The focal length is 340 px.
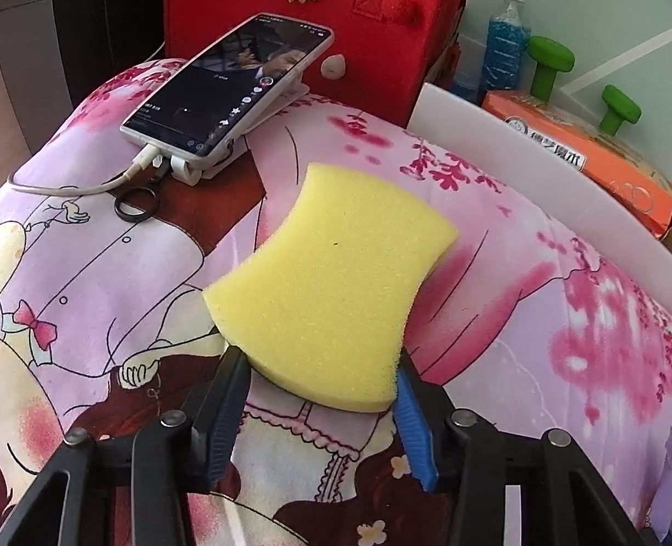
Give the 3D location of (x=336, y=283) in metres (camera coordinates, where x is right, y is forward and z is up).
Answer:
(0.000, 0.118, -0.004)

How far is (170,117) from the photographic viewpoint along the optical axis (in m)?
0.17

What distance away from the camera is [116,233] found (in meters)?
0.14

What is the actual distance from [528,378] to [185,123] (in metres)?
0.24

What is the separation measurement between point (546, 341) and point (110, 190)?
0.26m

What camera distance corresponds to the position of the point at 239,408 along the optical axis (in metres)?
0.09

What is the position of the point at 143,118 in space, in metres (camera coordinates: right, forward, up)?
(-0.117, 0.168, 0.096)

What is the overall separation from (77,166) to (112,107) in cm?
6.5

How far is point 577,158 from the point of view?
254 mm

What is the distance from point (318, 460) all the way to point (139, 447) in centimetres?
7.8

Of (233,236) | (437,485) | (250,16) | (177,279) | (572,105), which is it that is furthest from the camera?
(572,105)

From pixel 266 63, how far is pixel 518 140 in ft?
0.68

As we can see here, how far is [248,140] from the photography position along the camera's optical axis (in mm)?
206

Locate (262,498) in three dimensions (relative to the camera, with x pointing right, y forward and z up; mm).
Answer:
(-26, 104, -85)

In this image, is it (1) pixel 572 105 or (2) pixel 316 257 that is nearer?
(2) pixel 316 257

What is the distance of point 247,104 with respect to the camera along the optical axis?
17.8 centimetres

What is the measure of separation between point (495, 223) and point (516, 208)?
0.04 meters

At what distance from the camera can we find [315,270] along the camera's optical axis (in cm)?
11.9

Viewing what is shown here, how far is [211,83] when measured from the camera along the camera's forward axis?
0.18 metres

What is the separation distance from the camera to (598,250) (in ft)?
0.85

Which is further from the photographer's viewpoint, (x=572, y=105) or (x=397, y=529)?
(x=572, y=105)

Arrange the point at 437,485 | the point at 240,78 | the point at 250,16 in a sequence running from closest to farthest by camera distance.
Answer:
1. the point at 437,485
2. the point at 240,78
3. the point at 250,16
